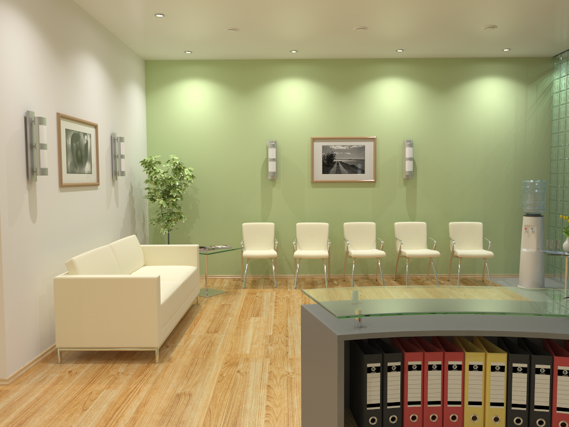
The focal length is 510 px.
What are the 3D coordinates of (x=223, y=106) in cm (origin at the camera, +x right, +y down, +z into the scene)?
(-93, -164, 780)

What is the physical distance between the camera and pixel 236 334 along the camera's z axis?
16.8 ft

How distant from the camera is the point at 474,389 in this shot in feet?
5.51

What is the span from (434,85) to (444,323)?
22.0ft

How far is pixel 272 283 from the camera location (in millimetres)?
7584

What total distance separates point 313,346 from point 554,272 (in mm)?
7122

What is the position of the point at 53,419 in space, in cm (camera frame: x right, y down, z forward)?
(-150, 134, 333)

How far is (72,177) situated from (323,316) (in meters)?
4.06

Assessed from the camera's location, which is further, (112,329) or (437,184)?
(437,184)

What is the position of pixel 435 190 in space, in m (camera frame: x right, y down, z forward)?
(2.31, -0.35, 7.88)

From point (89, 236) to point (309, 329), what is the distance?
4286 mm

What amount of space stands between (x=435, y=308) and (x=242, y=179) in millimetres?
6368

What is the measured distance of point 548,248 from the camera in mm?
6667

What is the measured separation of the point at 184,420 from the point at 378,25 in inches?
190

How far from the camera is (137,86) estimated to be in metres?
7.37

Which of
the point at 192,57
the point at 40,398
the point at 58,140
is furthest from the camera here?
the point at 192,57

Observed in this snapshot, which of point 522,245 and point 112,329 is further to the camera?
point 522,245

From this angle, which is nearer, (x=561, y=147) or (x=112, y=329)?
(x=112, y=329)

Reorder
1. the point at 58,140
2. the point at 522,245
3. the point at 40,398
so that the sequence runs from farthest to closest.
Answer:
1. the point at 522,245
2. the point at 58,140
3. the point at 40,398

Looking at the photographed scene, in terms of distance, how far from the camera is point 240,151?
784 cm

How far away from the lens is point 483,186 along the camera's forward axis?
787 centimetres

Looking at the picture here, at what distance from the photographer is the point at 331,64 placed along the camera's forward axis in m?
7.75

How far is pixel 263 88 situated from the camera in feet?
25.5
